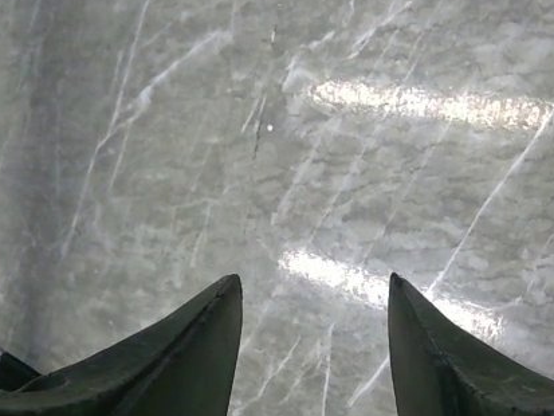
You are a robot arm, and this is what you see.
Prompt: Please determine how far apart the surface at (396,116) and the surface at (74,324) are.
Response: 0.337 m

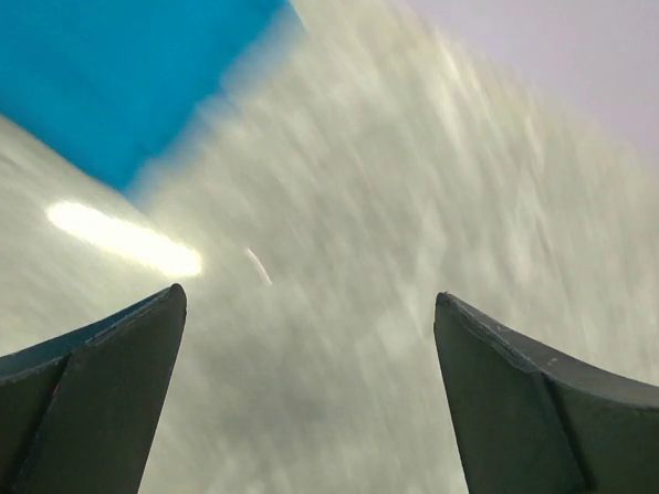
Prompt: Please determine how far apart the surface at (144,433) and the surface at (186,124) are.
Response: 0.266 m

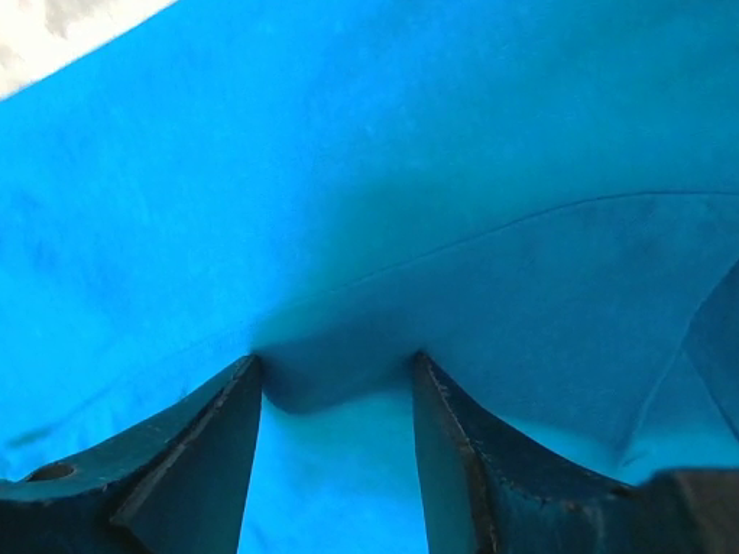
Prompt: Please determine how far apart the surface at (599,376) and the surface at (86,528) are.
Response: 0.119 m

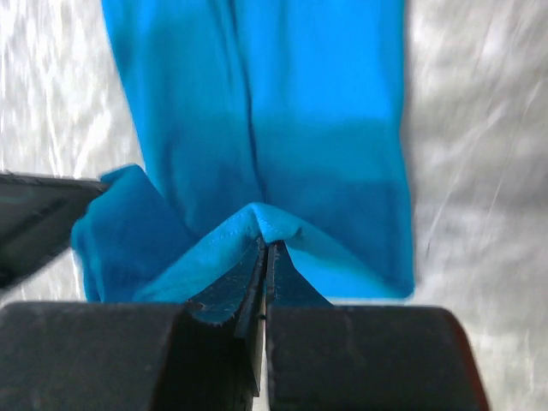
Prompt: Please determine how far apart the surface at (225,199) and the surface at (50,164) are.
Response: 0.240 m

